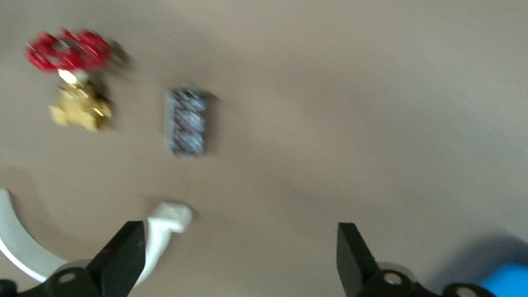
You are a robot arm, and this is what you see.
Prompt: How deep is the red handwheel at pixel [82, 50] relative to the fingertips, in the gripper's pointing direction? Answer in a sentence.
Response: Projected onto the approach axis, the distance from the fingertips to the red handwheel at pixel [82, 50] comes to 3.1 inches.

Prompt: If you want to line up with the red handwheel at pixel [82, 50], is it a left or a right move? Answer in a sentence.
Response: To grasp the red handwheel at pixel [82, 50], the jaws have to slide left.

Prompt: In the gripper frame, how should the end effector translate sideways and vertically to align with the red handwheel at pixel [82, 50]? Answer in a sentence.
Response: The sideways and vertical offset from the gripper's axis to the red handwheel at pixel [82, 50] is 4.5 inches left and 3.9 inches up.

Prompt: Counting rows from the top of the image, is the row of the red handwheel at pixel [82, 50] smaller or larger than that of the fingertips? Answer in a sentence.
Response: The row number is smaller for the red handwheel at pixel [82, 50].

